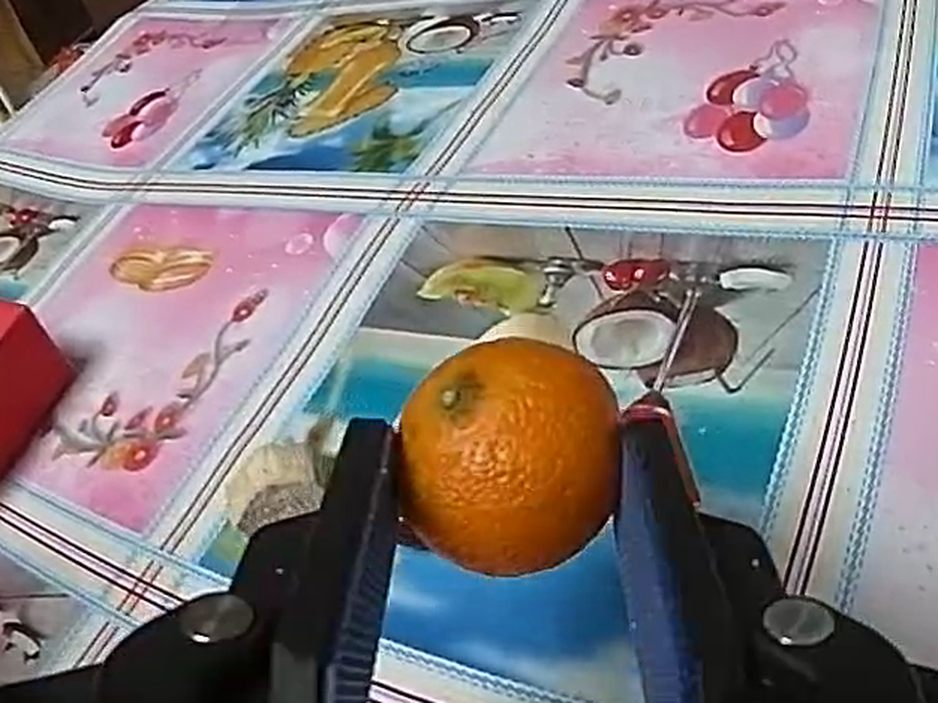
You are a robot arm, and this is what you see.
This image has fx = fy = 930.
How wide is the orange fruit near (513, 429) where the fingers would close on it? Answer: About 1.1 in
